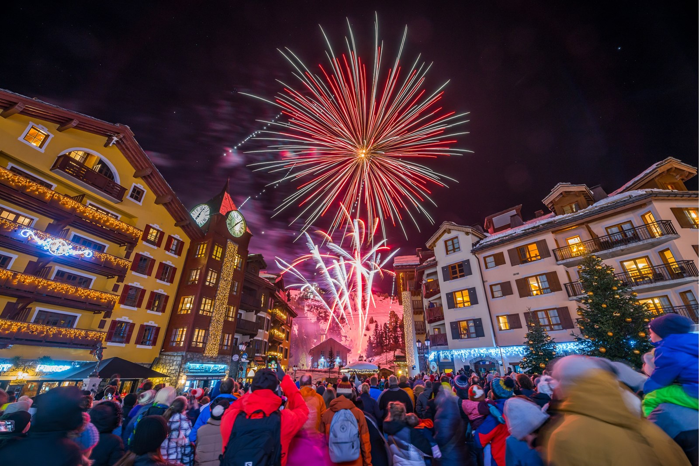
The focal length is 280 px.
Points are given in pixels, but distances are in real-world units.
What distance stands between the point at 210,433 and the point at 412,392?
17.0 ft

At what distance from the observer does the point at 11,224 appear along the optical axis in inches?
624

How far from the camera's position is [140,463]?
2.85m

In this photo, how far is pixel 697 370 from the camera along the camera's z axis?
2629mm

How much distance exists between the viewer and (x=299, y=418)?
13.9 feet

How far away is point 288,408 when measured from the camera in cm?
450

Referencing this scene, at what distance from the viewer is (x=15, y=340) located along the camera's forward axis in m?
15.3

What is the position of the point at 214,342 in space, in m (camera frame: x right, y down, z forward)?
(-12.85, 10.40, 26.84)

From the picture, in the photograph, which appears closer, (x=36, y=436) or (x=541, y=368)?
(x=36, y=436)

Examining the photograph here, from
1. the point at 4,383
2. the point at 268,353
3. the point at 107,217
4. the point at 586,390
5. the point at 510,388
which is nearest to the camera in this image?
the point at 586,390

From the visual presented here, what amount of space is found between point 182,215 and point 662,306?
38.1 meters

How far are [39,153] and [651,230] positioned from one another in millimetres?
41288

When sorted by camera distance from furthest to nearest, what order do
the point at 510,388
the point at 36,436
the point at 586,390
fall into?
the point at 510,388 > the point at 36,436 > the point at 586,390

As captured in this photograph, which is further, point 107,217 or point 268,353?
point 268,353

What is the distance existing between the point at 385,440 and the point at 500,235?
88.7 feet

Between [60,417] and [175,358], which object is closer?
[60,417]

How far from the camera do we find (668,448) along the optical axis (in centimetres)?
183

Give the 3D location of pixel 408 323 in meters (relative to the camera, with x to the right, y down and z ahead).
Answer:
(7.59, 11.71, 36.50)

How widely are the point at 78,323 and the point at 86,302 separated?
1940 mm

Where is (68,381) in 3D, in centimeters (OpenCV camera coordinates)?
(-1713, 904, 1722)

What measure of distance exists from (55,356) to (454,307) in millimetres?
30778

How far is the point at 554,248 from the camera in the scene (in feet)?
77.2

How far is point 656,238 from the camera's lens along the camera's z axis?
18.8 m
